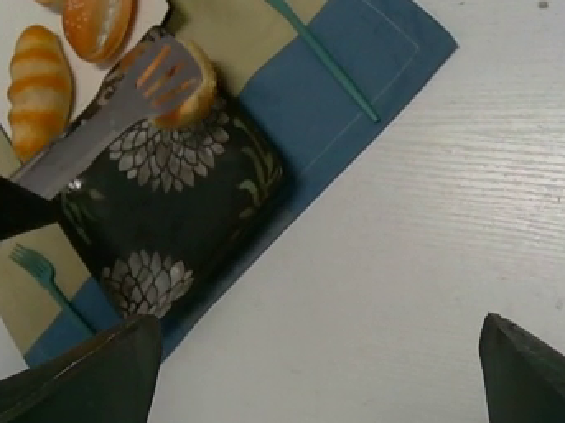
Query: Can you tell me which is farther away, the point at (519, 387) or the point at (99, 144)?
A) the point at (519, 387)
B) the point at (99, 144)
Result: B) the point at (99, 144)
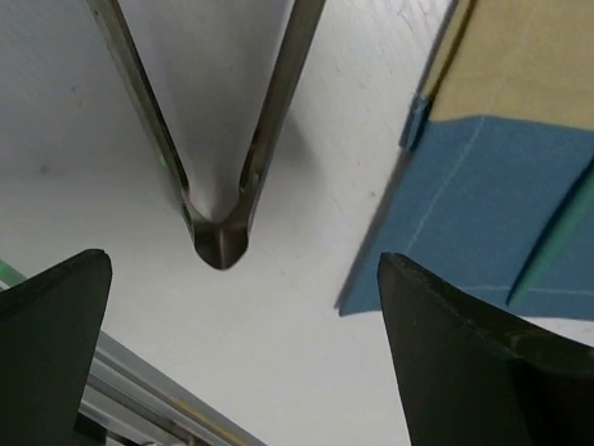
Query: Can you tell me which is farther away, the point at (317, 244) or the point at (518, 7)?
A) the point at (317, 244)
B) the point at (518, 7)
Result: A) the point at (317, 244)
